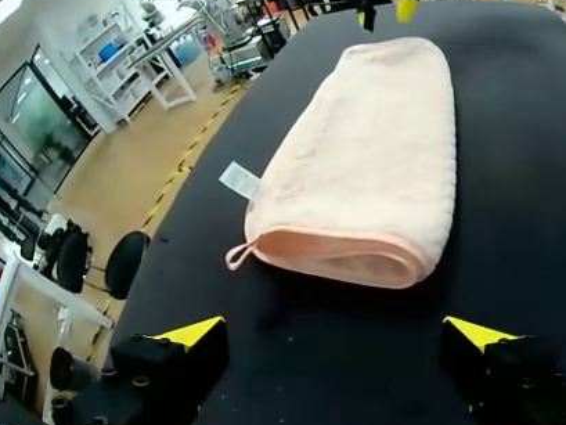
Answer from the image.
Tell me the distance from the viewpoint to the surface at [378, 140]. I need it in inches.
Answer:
10.7
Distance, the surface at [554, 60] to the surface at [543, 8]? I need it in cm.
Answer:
33.6
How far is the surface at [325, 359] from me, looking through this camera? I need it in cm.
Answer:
20.7
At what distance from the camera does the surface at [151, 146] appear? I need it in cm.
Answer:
259.6
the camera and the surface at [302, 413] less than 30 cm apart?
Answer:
yes
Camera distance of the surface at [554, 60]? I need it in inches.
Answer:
10.4
